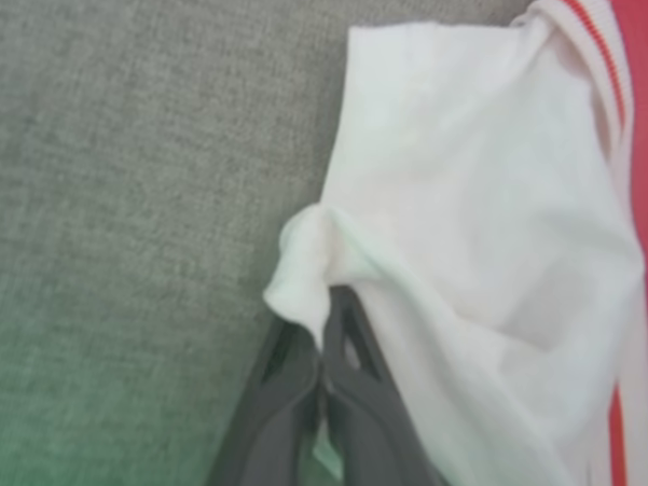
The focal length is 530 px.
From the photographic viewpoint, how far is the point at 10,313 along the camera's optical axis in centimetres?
8.1

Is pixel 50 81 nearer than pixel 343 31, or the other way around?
pixel 50 81

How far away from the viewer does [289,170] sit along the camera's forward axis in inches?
3.93

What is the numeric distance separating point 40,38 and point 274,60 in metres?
0.041

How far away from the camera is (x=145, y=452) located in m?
0.085

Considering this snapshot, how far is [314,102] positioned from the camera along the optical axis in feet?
0.341

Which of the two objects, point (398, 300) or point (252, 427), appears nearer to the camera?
point (252, 427)

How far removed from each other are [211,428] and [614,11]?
0.125 m

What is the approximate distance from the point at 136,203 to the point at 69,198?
0.034 feet

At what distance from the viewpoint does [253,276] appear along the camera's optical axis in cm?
9.5

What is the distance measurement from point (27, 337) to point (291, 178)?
0.166 ft

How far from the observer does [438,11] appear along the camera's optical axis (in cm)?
11.9

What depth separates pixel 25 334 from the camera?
0.267 ft

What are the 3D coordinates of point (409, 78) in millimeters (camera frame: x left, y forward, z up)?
(-18, 107, 34)

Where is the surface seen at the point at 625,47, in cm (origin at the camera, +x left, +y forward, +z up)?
(-7.2, 12.2, 4.7)

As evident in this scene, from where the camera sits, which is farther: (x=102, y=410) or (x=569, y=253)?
(x=569, y=253)

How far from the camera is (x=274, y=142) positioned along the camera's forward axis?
100 mm

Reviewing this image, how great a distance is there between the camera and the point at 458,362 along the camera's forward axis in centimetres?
9.5

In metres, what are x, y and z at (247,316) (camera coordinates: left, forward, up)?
(0.013, 0.093, -0.013)

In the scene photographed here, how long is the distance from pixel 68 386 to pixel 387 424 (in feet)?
0.161

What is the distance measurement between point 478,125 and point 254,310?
2.31 inches
